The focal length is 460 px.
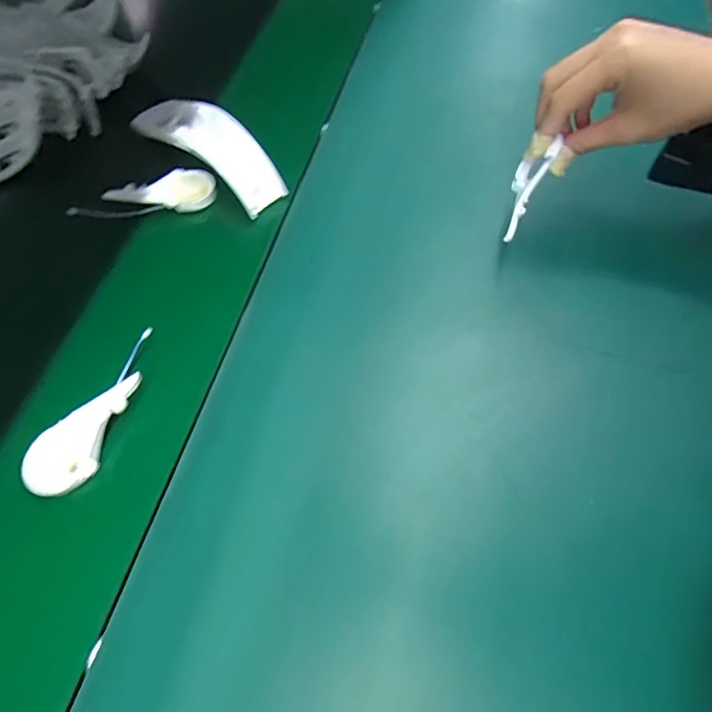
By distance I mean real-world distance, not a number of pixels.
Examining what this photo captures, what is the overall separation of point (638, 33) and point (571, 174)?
0.311 ft

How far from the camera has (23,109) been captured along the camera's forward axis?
0.48 meters

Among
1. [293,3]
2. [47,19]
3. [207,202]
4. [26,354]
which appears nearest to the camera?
[207,202]

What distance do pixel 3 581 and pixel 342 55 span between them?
2.739ft

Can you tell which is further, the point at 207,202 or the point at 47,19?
the point at 47,19

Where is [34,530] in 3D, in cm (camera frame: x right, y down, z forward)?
(-25.6, 13.9, 37.0)

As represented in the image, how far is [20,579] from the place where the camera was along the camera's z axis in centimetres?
35.8

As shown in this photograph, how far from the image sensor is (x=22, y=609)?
0.35m

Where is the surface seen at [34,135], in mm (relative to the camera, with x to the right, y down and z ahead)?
(-326, -224, 471)

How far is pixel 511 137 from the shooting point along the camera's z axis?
0.63m

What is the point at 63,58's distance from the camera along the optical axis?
1.682ft

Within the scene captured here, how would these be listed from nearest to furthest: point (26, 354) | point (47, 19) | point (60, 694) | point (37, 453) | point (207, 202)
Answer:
point (37, 453) < point (60, 694) < point (207, 202) < point (47, 19) < point (26, 354)

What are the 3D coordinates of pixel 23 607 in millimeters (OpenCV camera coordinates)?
(-254, 192, 354)

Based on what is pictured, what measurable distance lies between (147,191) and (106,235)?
24.5 cm

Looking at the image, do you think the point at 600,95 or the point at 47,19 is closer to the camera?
the point at 600,95

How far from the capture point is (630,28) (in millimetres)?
294

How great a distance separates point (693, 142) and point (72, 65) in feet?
1.98

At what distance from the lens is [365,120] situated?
3.359 feet

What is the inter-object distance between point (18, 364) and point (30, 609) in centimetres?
44.2

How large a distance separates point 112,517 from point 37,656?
10.6 cm

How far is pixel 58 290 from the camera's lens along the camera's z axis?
25.95 inches

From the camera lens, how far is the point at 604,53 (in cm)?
29.6

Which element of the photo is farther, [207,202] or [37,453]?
[207,202]
